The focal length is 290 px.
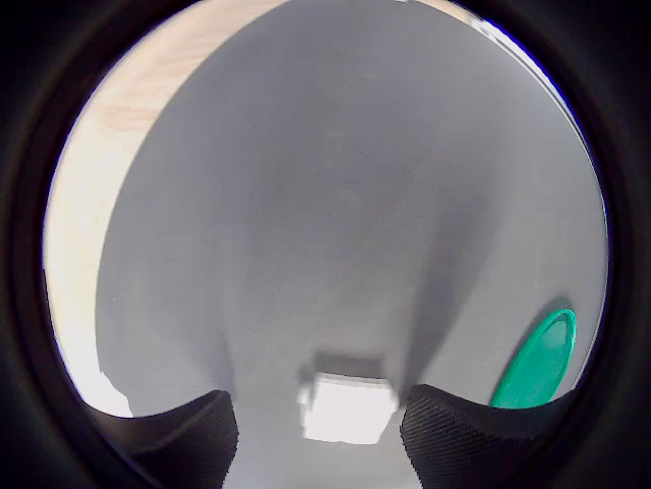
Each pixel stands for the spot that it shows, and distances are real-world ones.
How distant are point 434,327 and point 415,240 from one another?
29 millimetres

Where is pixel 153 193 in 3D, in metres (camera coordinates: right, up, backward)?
(-0.068, 0.023, -0.087)

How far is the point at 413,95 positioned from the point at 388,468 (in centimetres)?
15.7

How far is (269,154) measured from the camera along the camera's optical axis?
3.40 inches

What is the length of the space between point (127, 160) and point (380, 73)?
11.8 centimetres

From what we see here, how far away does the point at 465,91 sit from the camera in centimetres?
8.6

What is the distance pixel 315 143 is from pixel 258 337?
0.064 meters

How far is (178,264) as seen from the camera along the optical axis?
86mm

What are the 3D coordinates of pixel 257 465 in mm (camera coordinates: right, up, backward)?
(-32, -98, -85)

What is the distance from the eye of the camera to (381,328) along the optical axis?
0.278 feet

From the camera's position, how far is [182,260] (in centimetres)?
8.6

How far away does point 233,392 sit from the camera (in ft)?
0.279

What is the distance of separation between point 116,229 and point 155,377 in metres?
0.067

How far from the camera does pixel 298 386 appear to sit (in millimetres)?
85

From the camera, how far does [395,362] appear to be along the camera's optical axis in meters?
0.084

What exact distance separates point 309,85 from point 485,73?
0.095 metres

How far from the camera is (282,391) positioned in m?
0.085

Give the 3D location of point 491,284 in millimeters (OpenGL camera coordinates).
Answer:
(57, -11, -84)
